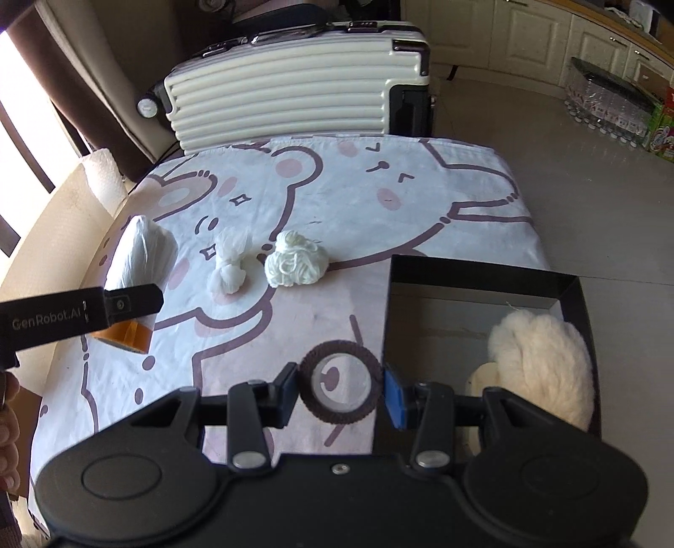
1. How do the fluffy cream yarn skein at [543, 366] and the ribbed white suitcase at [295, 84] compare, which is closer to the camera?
fluffy cream yarn skein
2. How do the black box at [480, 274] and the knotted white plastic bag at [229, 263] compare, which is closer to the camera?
black box
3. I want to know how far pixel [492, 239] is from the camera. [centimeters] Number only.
36
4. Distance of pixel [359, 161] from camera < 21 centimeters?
no
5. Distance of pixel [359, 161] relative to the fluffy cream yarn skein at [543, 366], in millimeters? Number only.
392
